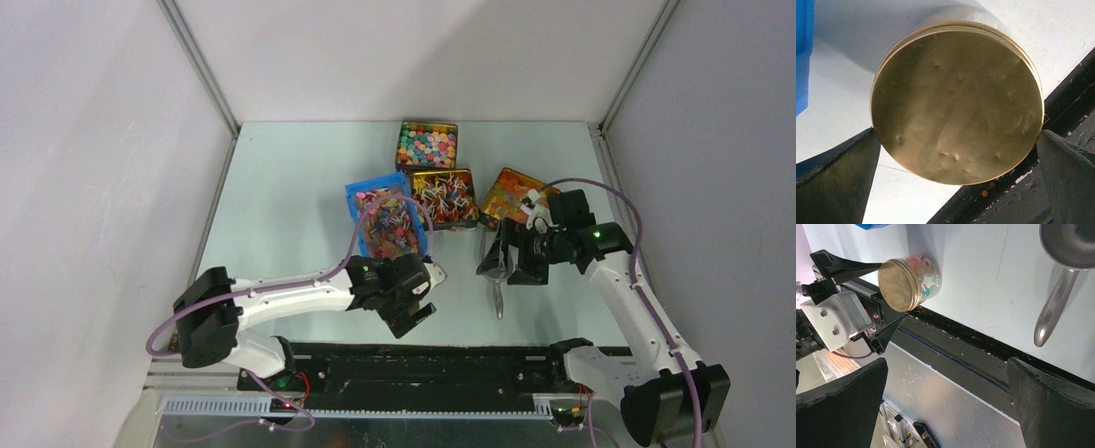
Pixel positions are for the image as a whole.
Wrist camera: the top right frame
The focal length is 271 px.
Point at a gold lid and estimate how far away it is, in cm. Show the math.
Pixel: (956, 102)
Edges: (890, 155), (1024, 53)
Apparent size = √((1024 - 890)² + (155 - 53)²) = 168 px
Real size ≈ 8.3 cm
Distance from the camera = focal length × real size / apparent size = 271 × 8.3 / 168 = 13.4 cm
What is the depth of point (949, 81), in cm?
12.0
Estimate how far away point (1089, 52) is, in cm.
18.2
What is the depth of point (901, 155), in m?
0.139
